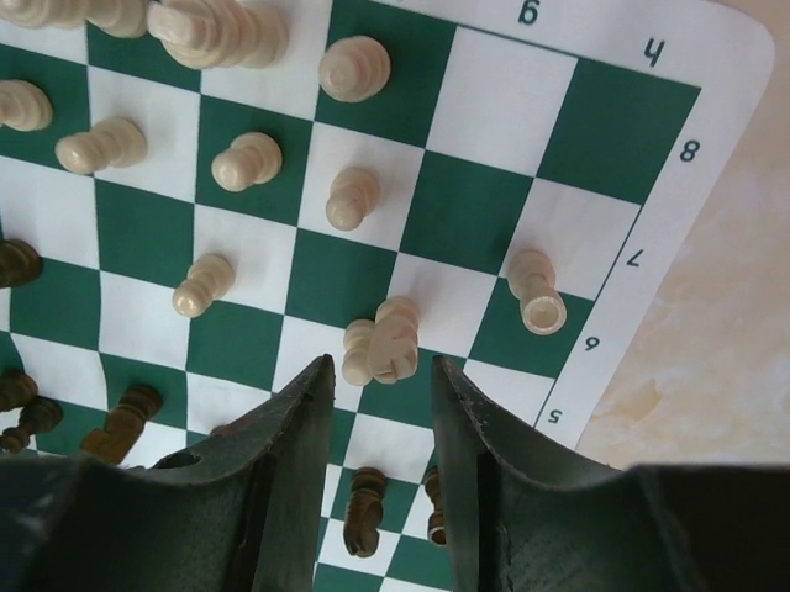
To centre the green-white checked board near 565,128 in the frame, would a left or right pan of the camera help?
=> Right.
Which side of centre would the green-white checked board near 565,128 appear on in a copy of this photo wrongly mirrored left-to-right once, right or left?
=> Left.
